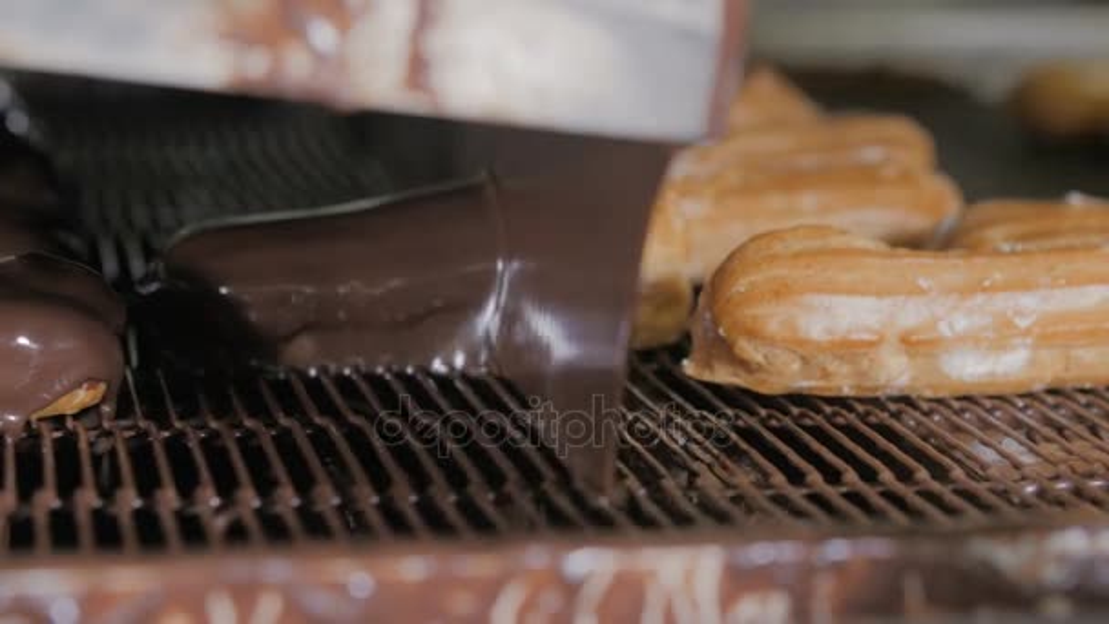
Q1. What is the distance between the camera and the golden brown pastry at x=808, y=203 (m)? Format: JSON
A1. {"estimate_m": 0.654}

